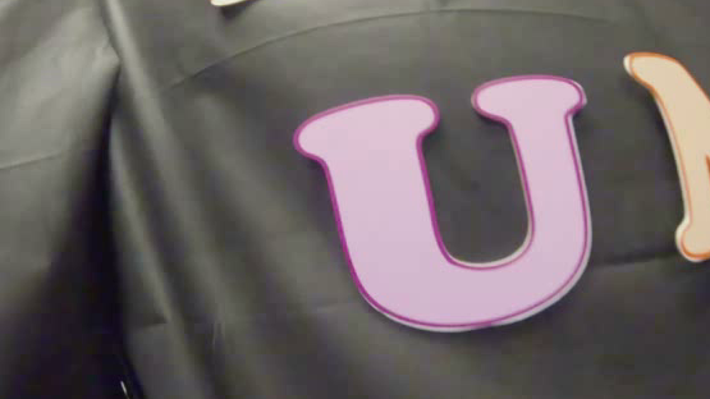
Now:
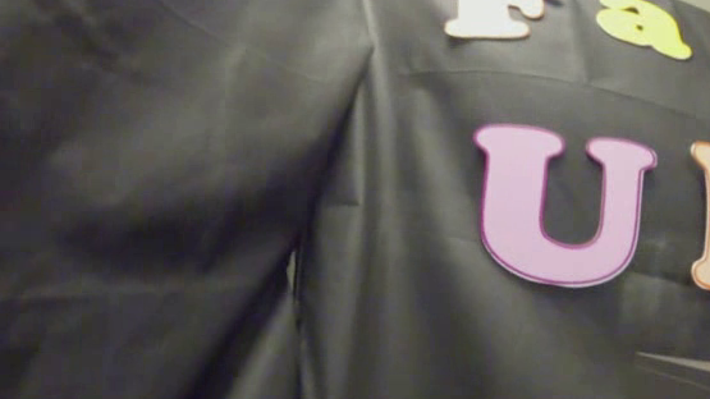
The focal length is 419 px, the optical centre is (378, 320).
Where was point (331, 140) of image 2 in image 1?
[91, 229]
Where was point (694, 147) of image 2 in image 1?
[628, 62]
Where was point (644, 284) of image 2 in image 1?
[611, 278]
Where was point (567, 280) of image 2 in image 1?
[509, 313]
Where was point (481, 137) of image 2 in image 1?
[307, 138]
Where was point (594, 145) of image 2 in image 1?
[483, 96]
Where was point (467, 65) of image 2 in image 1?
[256, 38]
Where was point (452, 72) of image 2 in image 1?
[238, 55]
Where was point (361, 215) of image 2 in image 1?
[178, 333]
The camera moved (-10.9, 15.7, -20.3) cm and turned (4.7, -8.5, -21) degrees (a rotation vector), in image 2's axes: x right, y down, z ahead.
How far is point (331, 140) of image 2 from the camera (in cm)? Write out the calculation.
In image 1: (91, 229)
Lens distortion: too large to triangulate
Depth ≈ 59.3 cm
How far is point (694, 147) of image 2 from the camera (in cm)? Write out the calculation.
In image 1: (628, 62)
Lens distortion: too large to triangulate
Depth ≈ 50.2 cm
